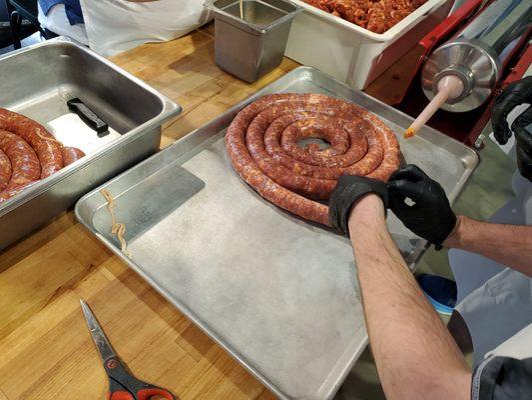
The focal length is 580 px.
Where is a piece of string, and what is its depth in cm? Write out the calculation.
Location: (115, 224)
Endpoints: (104, 189), (132, 259)
Apparent size = sqrt((132 - 104)^2 + (259 - 189)^2) = 75 px
Real size: about 12.0 cm
Depth = focal length * real size / apparent size = 580 * 12.0 / 75 = 92.8 cm
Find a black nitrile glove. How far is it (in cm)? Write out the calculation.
Location: (423, 206)
Endpoints: (396, 171), (446, 238)
Apparent size = sqrt((446 - 396)^2 + (238 - 171)^2) = 84 px
Real size: about 12.8 cm
Depth = focal length * real size / apparent size = 580 * 12.8 / 84 = 88.4 cm
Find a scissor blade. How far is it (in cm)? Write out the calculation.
Location: (97, 333)
Endpoints: (81, 299), (109, 357)
Apparent size = sqrt((109 - 81)^2 + (357 - 299)^2) = 64 px
Real size: about 8.7 cm
Depth = focal length * real size / apparent size = 580 * 8.7 / 64 = 78.8 cm
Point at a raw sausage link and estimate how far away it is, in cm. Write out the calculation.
Location: (307, 166)
Endpoints: (228, 148), (397, 148)
Apparent size = 397 - 228 = 169 px
Real size: about 31.8 cm
Depth = focal length * real size / apparent size = 580 * 31.8 / 169 = 109.1 cm
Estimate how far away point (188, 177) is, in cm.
104.7
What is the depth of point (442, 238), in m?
0.956
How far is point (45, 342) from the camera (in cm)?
79.1
